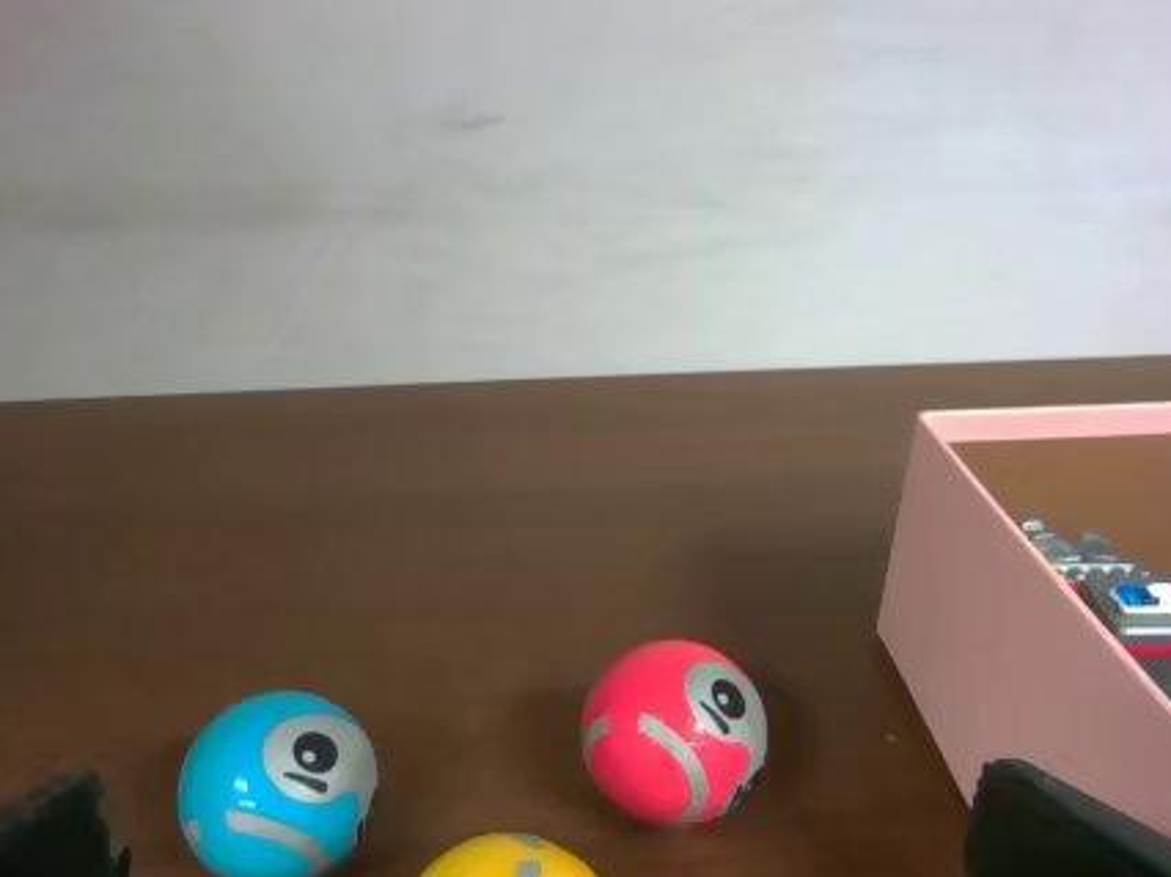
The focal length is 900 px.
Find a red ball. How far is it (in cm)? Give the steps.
Position in the image: (674, 729)
Edge pixels: (674, 641), (674, 823)
Apparent size = 823 - 641 = 182 px
Actual size ≈ 5.6 cm
Distance from the camera = focal length * actual size / apparent size = 900 * 5.6 / 182 = 27.7 cm
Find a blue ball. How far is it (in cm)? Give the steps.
Position in the image: (279, 782)
Edge pixels: (180, 790), (375, 790)
Apparent size = 375 - 180 = 195 px
Actual size ≈ 5.6 cm
Distance from the camera = focal length * actual size / apparent size = 900 * 5.6 / 195 = 25.8 cm
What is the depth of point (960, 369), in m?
0.616
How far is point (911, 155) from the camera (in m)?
0.552
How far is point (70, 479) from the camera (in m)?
0.526
